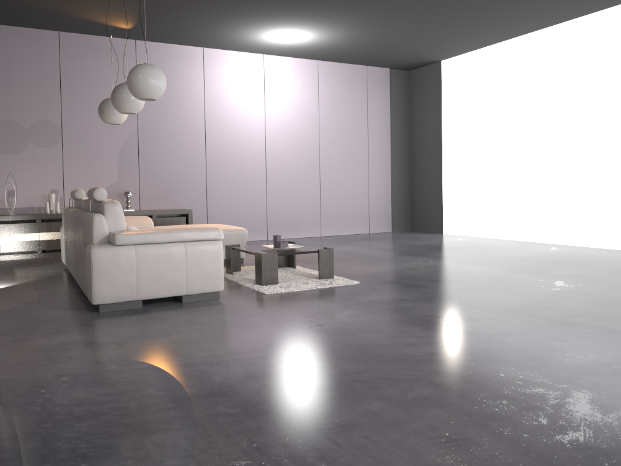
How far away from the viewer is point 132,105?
4994 mm

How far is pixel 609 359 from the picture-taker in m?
2.56

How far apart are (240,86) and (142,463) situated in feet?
24.5

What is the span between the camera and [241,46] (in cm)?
813

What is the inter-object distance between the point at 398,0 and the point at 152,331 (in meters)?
4.88

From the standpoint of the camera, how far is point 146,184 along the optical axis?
7.91 meters

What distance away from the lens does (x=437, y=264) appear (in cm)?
575

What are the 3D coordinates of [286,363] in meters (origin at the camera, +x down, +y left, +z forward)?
(0.61, 0.11, 2.59)

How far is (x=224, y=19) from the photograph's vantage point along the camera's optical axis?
22.5 feet

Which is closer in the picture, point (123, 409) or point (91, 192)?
point (123, 409)

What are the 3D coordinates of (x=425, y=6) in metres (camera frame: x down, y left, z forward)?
(-2.74, -1.40, 6.45)

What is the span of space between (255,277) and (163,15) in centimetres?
374

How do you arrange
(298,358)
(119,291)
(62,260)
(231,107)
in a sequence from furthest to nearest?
(231,107) → (62,260) → (119,291) → (298,358)

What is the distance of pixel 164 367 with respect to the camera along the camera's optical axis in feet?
8.37

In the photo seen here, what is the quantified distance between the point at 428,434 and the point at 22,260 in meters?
6.33

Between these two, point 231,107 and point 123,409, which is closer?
point 123,409

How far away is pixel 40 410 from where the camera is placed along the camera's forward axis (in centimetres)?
208

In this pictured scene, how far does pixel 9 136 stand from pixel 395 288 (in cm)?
556

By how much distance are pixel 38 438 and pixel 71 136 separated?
6.34 meters

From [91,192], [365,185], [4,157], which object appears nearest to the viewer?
[91,192]

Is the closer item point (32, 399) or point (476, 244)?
point (32, 399)

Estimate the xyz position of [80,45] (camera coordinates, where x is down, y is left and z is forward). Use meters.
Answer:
(-2.57, 3.16, 7.35)

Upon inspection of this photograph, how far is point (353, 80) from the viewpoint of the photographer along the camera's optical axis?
9458 mm
